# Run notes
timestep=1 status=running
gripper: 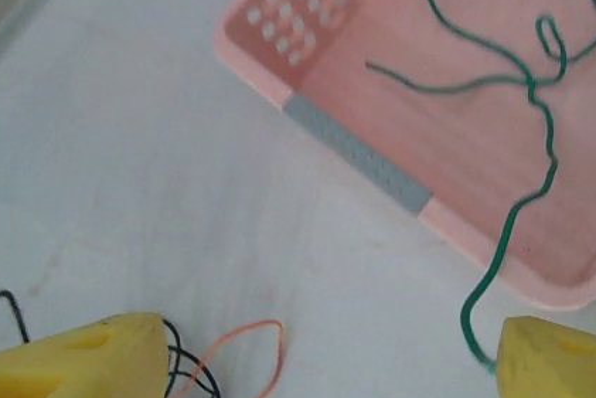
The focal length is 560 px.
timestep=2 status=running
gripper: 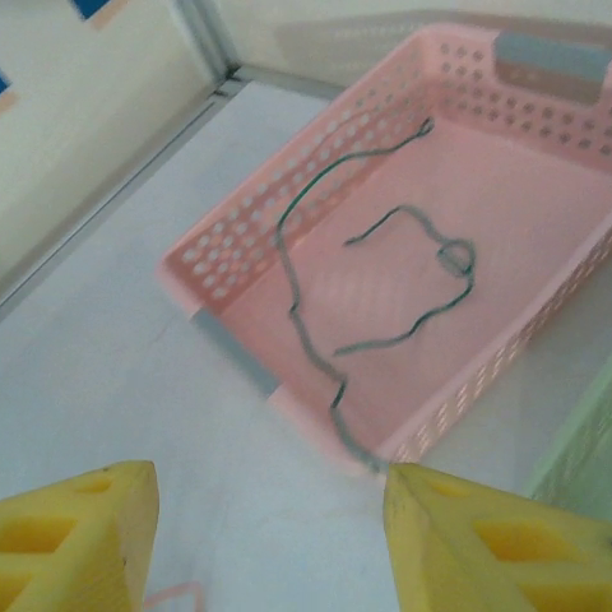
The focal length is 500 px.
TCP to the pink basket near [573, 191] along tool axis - 28 cm
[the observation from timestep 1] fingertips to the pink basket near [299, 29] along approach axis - 24 cm
